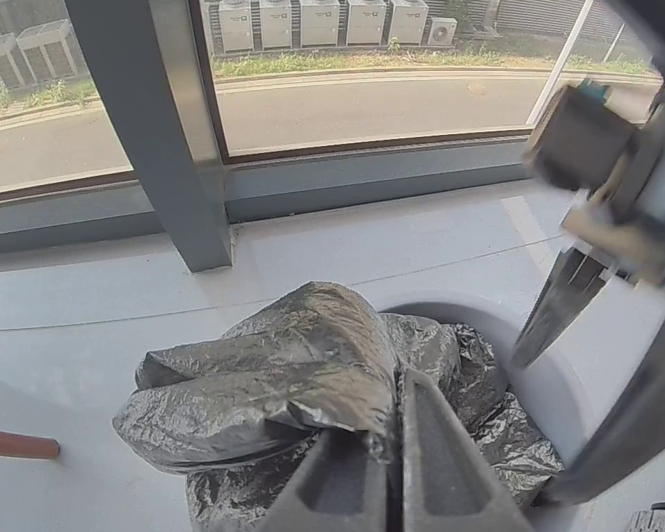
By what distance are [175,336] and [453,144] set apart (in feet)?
1.717

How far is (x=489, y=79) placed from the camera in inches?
19.80

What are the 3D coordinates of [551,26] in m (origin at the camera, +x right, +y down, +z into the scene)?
(0.350, -0.375, 0.428)

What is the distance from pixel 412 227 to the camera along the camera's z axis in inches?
22.07

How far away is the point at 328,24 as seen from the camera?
1.258 ft

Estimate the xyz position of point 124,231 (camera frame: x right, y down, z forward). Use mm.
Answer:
(-310, -41, 507)

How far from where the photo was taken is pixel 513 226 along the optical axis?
0.571m

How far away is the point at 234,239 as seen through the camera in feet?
1.758

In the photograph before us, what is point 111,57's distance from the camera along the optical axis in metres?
0.219

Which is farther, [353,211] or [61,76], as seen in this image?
[353,211]

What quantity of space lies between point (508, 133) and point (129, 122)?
0.624 m

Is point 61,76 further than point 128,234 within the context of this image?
No

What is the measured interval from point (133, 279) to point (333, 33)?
0.432m

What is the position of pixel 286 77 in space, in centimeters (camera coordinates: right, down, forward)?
(-6.7, -24.7, 43.8)

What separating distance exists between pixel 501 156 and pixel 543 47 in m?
0.207

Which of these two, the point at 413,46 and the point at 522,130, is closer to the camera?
the point at 413,46

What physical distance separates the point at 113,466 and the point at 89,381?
0.109 m

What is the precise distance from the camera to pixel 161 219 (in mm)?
392

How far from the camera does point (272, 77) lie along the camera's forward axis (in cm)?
43.5

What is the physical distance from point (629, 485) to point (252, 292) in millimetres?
593

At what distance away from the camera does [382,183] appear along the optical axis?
538 mm
